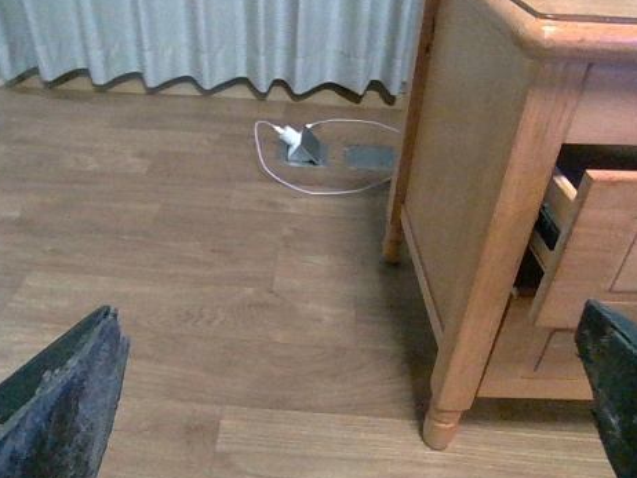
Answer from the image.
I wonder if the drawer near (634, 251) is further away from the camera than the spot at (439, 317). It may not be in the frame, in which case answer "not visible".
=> No.
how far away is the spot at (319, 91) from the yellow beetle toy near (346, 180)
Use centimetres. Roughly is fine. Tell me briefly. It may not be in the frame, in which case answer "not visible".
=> not visible
